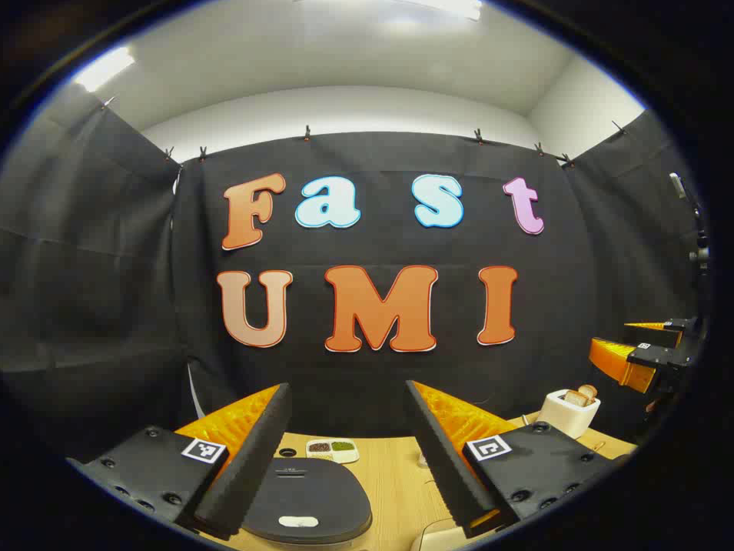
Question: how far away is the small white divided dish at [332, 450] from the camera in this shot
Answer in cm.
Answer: 58.9

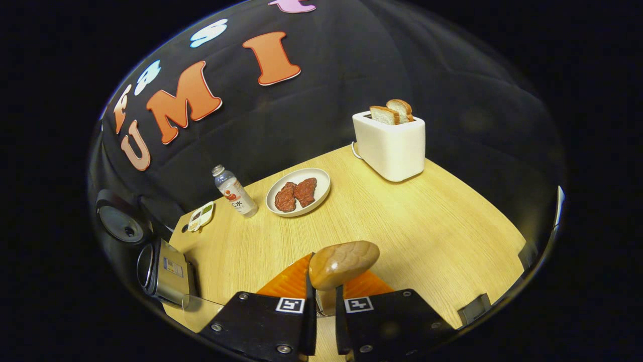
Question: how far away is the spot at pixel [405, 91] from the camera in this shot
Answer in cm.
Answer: 53.7

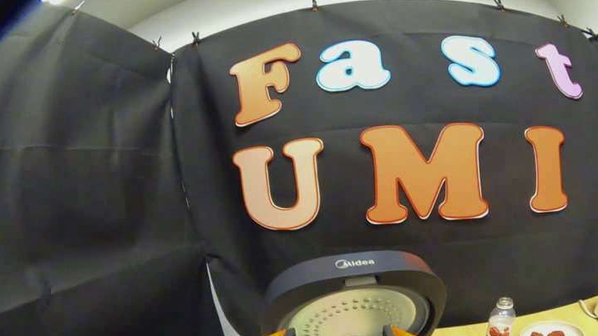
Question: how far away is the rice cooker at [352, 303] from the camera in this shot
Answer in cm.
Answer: 27.5

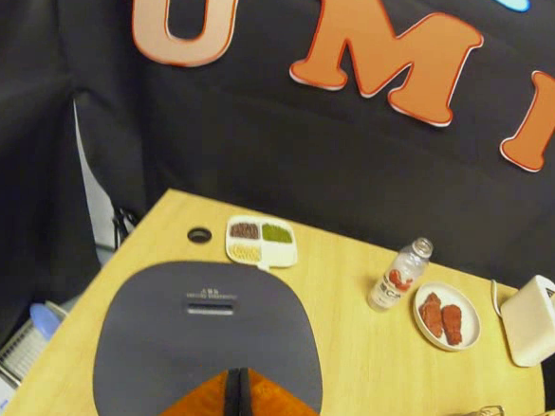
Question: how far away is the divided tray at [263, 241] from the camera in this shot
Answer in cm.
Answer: 68.5

